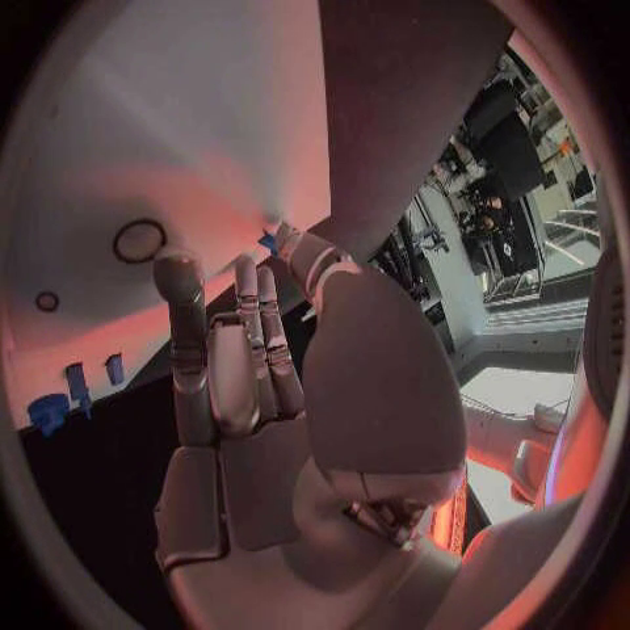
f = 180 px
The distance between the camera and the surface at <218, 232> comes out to 79 mm.
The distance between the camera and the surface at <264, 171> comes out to 64 mm.
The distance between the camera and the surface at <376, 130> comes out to 76 mm.
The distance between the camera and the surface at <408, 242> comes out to 479 mm.
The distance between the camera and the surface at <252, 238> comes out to 103 mm.
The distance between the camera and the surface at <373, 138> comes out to 81 mm.
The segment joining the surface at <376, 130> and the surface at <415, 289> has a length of 481 mm.
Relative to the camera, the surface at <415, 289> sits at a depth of 468 mm.
